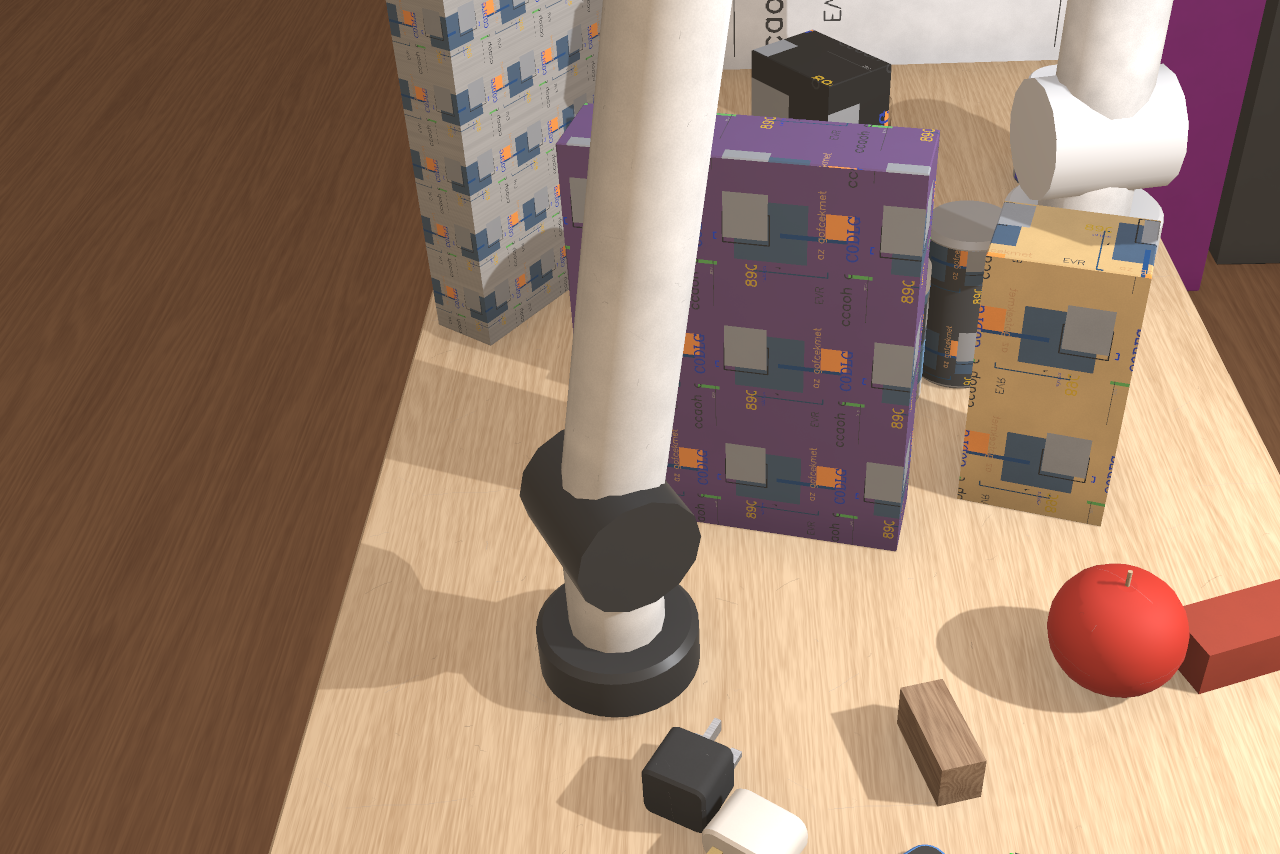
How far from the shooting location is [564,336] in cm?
109.1

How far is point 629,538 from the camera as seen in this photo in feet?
2.33

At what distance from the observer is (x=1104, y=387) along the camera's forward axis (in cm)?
82.7

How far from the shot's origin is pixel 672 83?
1.936 feet

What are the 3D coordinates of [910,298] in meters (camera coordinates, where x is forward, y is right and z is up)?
(0.765, 0.148, 0.071)

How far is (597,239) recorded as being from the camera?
64.0 cm

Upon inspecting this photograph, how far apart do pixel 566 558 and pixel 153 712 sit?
1290 mm

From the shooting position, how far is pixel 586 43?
1053 millimetres

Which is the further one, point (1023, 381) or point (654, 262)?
point (1023, 381)

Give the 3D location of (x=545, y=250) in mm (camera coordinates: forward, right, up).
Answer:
(1099, -74, 139)

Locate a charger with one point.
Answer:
[689,777]

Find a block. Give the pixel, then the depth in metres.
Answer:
[941, 742], 0.723 metres

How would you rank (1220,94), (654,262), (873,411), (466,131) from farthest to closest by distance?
(1220,94), (466,131), (873,411), (654,262)

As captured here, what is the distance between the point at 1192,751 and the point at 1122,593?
0.09 metres

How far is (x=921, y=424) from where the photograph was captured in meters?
0.98

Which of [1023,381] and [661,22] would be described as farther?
[1023,381]

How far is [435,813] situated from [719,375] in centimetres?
29.8

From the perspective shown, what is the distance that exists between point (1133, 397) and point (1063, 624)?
0.967 feet

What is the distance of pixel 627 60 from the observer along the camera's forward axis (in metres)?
0.59
